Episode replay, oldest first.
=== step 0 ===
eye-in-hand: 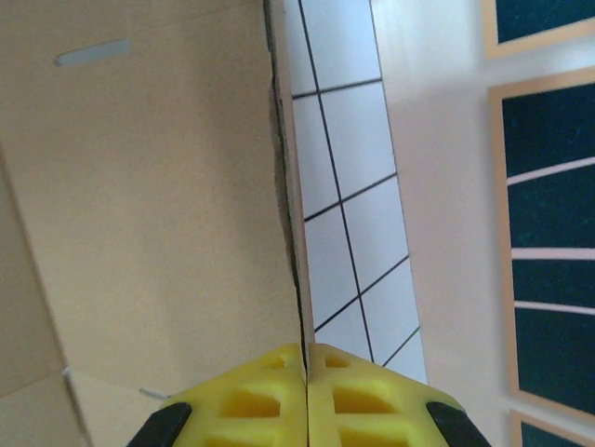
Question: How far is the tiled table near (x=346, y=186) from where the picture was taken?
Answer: In camera coordinates, the tiled table near (x=346, y=186) has a depth of 34.9cm.

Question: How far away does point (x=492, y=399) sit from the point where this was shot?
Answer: Measured from the camera, point (x=492, y=399) is 42.6cm away.

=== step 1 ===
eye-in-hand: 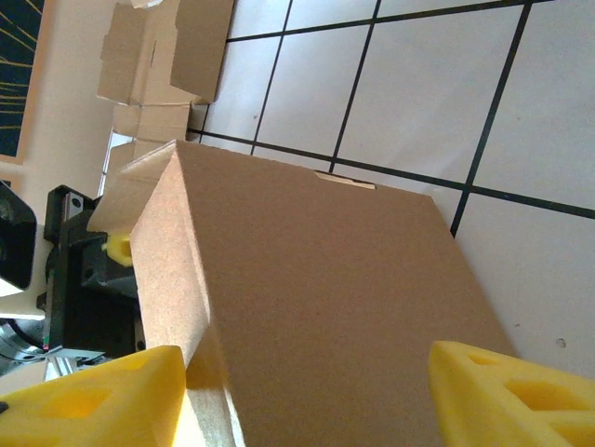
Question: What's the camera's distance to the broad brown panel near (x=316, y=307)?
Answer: From the viewpoint of this photo, the broad brown panel near (x=316, y=307) is 11.4cm away.

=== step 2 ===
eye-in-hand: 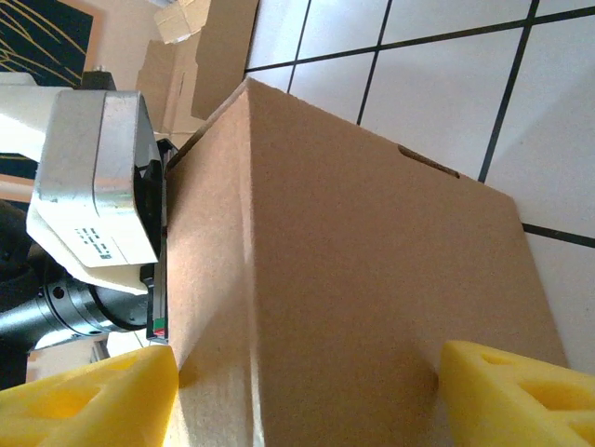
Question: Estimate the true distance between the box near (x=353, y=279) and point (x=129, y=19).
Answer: The real-world distance between the box near (x=353, y=279) and point (x=129, y=19) is approximately 78.1cm.

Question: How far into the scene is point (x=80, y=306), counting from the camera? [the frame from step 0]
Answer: In camera coordinates, point (x=80, y=306) has a depth of 19.1cm.

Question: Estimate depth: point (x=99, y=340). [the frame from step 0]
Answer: The scene depth at point (x=99, y=340) is 19.4cm.

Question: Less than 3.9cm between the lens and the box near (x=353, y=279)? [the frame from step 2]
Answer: no

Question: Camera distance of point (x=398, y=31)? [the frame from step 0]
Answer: The depth of point (x=398, y=31) is 34.7cm.

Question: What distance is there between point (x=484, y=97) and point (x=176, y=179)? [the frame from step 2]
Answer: In the real scene, point (x=484, y=97) and point (x=176, y=179) are separated by 16.8cm, point to point.

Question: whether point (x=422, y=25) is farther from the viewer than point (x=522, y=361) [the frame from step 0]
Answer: no

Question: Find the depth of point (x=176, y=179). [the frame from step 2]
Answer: The depth of point (x=176, y=179) is 12.1cm.

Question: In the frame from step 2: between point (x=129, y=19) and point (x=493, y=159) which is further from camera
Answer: As for point (x=129, y=19) and point (x=493, y=159), the farther away is point (x=129, y=19).

